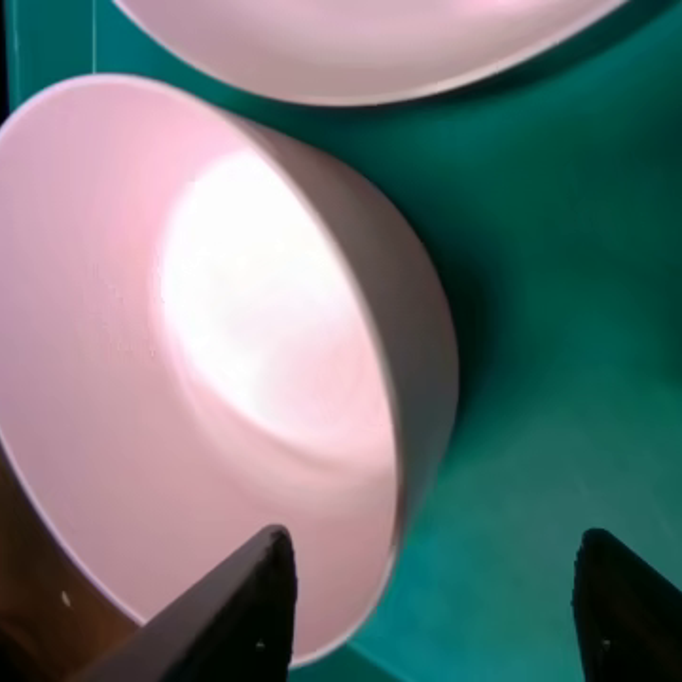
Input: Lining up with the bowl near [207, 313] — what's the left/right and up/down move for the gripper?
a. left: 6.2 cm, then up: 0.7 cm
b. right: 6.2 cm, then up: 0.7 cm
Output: a.
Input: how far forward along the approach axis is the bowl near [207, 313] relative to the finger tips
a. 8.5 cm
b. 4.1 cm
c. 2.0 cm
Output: a.
